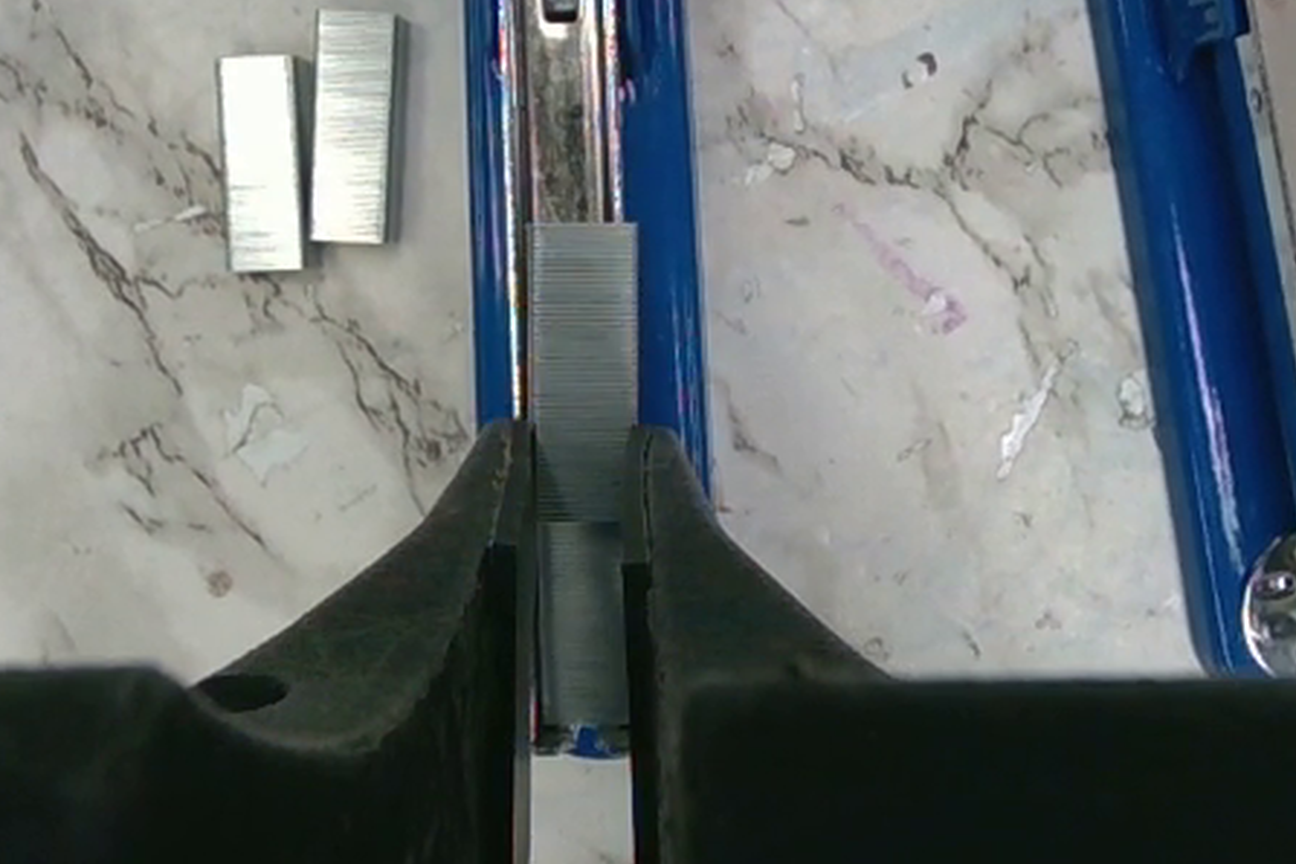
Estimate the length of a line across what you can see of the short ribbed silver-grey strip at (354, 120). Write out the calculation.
Actual span: about 3.5 cm
Edge pixels: (350, 243), (359, 14)
Span in the image = sqrt((359 - 350)^2 + (243 - 14)^2) = 229 px
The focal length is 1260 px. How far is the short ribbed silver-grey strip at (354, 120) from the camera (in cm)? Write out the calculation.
Distance from the camera = focal length * actual span / span in the image = 1260 * 3.5 / 229 = 19.3 cm
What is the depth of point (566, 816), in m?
0.20
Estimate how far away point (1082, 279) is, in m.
0.19
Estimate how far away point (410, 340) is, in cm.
20.0
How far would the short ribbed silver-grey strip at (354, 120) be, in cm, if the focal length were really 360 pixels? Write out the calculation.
Distance from the camera = focal length * actual span / span in the image = 360 * 3.5 / 229 = 5.5 cm
